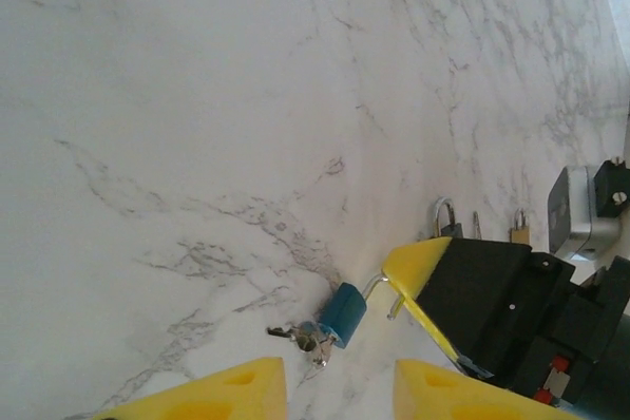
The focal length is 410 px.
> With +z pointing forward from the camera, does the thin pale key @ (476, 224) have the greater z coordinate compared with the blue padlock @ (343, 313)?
Yes
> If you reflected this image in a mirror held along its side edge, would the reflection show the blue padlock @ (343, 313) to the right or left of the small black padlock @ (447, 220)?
Right
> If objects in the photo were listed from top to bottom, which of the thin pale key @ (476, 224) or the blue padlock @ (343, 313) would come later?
The blue padlock
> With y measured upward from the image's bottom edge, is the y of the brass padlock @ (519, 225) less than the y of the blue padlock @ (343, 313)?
No
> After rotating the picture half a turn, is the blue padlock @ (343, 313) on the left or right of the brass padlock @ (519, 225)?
Right
